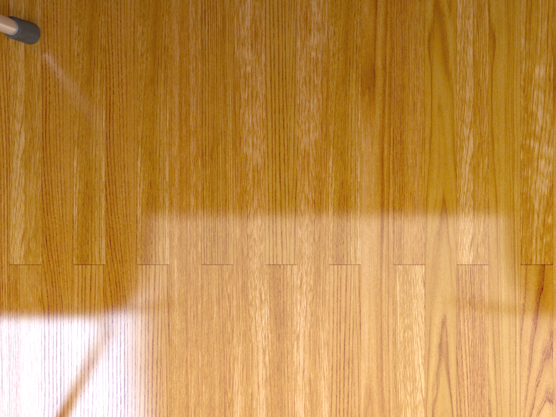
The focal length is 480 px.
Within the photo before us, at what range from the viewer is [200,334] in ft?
1.29

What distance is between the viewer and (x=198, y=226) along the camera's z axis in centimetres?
39

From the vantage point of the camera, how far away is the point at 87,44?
0.39m

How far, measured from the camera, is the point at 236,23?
393 mm

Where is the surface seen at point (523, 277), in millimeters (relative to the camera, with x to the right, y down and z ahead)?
(200, 56, 392)

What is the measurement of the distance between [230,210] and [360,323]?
0.46ft

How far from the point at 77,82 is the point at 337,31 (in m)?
0.22

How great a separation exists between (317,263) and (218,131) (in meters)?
0.13

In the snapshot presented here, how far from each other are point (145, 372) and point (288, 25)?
0.31 meters

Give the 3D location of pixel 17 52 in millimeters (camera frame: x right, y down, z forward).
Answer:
(-213, -127, 392)

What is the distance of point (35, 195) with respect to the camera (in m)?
0.39

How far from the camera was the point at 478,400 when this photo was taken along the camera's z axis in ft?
1.29

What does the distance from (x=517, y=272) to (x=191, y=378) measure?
0.28 meters

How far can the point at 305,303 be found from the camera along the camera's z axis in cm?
39

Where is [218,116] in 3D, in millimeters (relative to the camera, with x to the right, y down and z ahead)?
(-49, -75, 393)

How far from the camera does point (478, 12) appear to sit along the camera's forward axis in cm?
39

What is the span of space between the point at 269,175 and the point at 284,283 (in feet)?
0.29

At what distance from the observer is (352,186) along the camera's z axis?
1.29 feet
